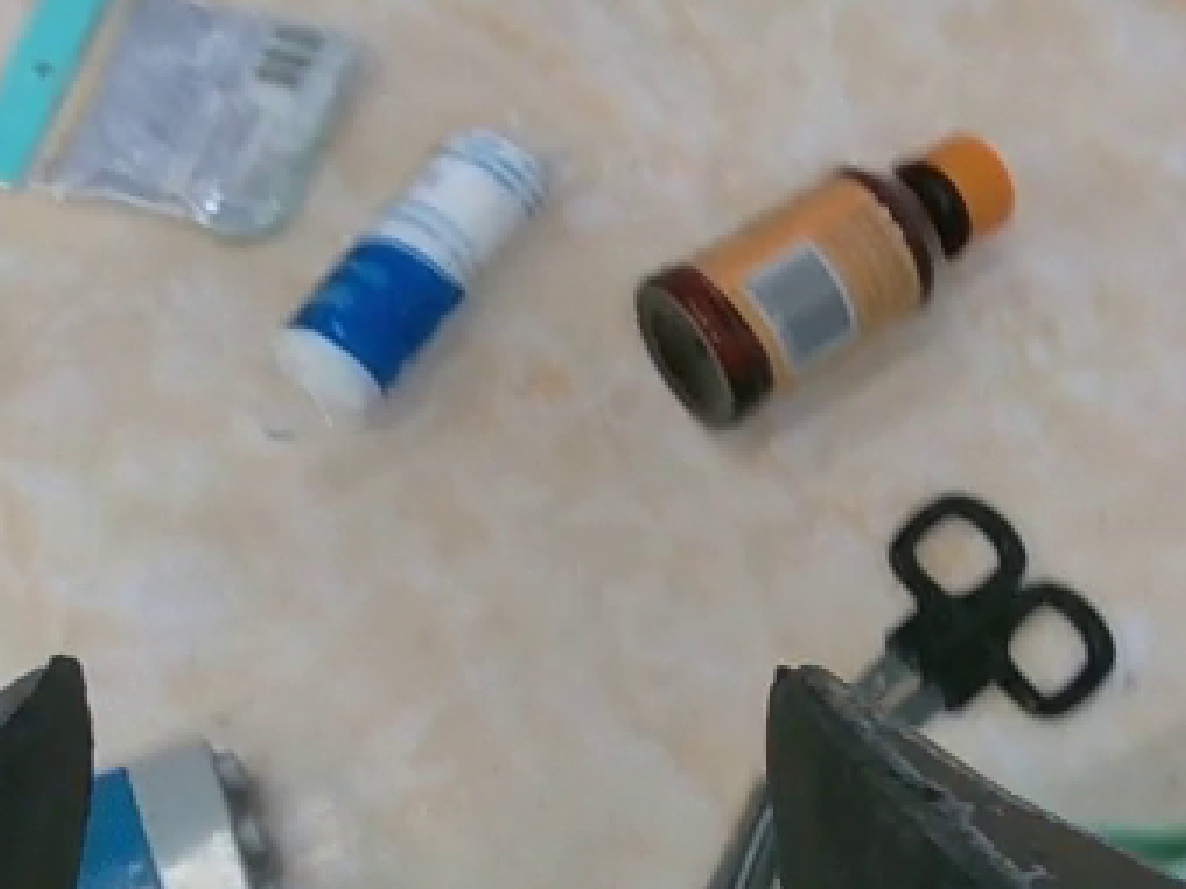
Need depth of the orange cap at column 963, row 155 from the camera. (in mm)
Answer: 397 millimeters
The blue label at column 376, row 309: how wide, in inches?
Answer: 1.2 inches
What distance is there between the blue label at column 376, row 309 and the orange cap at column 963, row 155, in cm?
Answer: 16.0 centimeters
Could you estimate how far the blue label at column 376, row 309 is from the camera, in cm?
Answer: 38.3 centimeters
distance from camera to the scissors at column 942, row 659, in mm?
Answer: 380 millimeters
